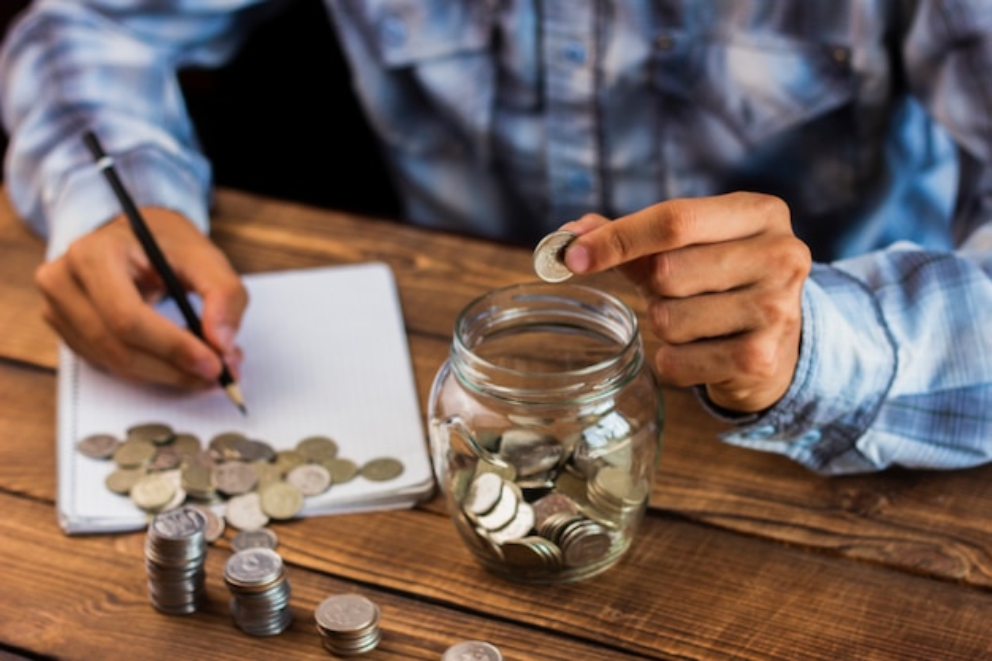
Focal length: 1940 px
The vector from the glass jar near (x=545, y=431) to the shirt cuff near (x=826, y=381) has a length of 13.2 centimetres.
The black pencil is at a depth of 91.9 centimetres.
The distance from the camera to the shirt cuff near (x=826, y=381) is 81.3 centimetres.
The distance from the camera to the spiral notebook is 89.7 centimetres.
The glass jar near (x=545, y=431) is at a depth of 75.8 centimetres.
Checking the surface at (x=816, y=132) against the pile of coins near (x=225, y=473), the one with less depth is the pile of coins near (x=225, y=473).
